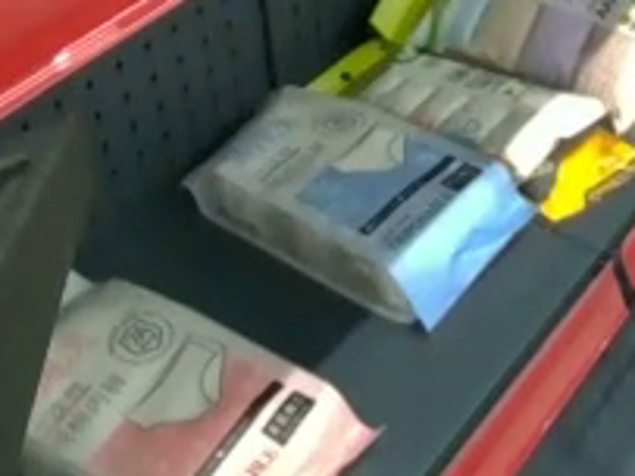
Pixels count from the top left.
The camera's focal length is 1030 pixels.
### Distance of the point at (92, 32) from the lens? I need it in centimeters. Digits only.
19.6

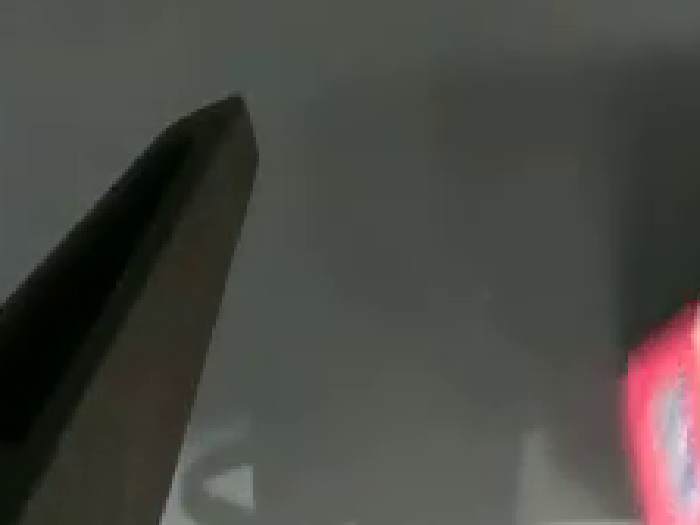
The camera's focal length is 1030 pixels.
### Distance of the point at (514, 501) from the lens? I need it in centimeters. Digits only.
20.8

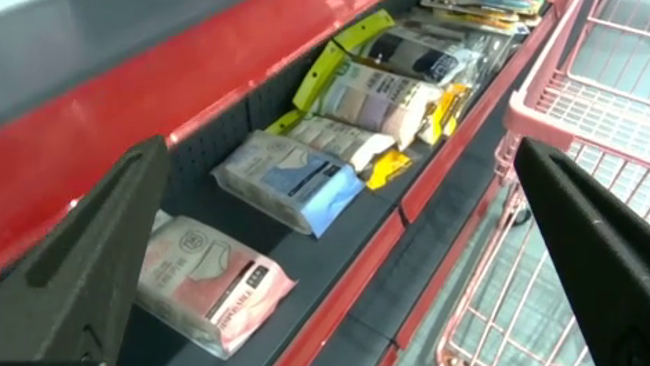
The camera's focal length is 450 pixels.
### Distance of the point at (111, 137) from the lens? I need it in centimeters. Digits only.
17.8

